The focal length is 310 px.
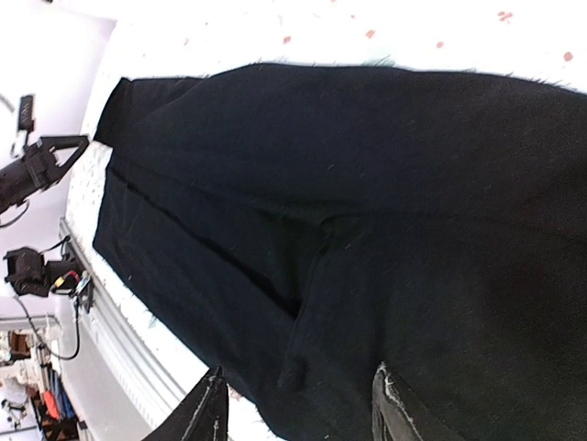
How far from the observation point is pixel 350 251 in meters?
0.186

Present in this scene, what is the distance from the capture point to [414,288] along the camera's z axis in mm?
164

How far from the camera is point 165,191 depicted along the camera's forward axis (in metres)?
0.318

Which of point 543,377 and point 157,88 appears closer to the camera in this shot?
point 543,377

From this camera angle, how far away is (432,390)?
0.151m

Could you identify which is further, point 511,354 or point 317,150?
point 317,150

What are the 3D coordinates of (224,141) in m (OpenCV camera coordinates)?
(-0.061, -0.067, 0.258)

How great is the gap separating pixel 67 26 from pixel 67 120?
225 mm

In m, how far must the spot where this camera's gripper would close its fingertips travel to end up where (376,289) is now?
0.097

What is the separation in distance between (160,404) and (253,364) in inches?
8.57

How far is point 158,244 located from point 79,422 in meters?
0.730

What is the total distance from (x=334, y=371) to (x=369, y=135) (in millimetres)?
150

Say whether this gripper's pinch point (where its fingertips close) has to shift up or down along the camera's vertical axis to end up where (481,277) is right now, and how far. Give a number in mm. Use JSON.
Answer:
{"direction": "up", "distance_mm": 22}

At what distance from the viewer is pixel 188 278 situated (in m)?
0.285

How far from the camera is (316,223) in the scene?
200 millimetres

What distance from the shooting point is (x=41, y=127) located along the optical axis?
52.5 cm

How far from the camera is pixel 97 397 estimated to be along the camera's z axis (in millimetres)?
494

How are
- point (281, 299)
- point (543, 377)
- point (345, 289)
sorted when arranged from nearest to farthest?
1. point (543, 377)
2. point (345, 289)
3. point (281, 299)

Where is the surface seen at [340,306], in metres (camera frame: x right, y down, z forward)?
(0.028, 0.054, 0.189)

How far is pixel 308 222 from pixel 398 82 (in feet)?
0.348

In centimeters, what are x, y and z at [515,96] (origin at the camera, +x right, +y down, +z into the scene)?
(11.7, -6.5, 12.9)

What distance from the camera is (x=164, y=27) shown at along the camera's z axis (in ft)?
1.230

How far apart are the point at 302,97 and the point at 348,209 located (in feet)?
0.283

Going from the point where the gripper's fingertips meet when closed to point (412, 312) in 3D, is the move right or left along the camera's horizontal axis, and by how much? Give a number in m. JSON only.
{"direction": "right", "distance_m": 0.065}

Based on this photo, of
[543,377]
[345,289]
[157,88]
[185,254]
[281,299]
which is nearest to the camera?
[543,377]

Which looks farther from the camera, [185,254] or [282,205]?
[185,254]

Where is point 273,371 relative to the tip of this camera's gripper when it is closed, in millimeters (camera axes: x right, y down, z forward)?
(-18, 63, 125)
